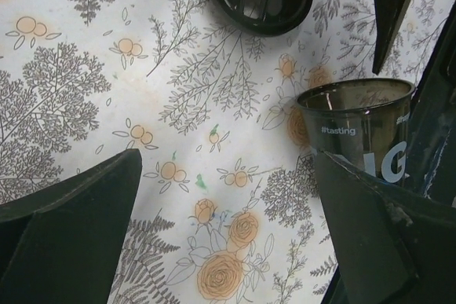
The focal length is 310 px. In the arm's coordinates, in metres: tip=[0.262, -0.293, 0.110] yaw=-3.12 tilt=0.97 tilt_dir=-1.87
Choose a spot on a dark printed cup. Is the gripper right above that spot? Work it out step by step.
Dark printed cup: at (356, 118)
Where the gripper would land: (179, 146)
Offset right in the image ~ 0.099 m
Offset up in the image ~ 0.021 m
Image right, in the arm's axes = (cos(yaw), sin(yaw)) = (cos(-3.12), sin(-3.12)) = (-1.000, -0.022)
Image up, in the arm's axes = (-sin(yaw), cos(yaw)) = (0.022, -1.000)
Move = offset right * image right + offset up * image up = 0.099 * (-1.000, -0.022) + 0.021 * (0.022, -1.000) = (-0.099, -0.023) m
Target = tip + move = (0.262, -0.293) + (-0.099, -0.023) = (0.163, -0.316) m
Length of the move = sqrt((-0.099)**2 + (-0.023)**2) = 0.102 m
Lined up (within 0.02 m)? 0.102 >= 0.02, so no
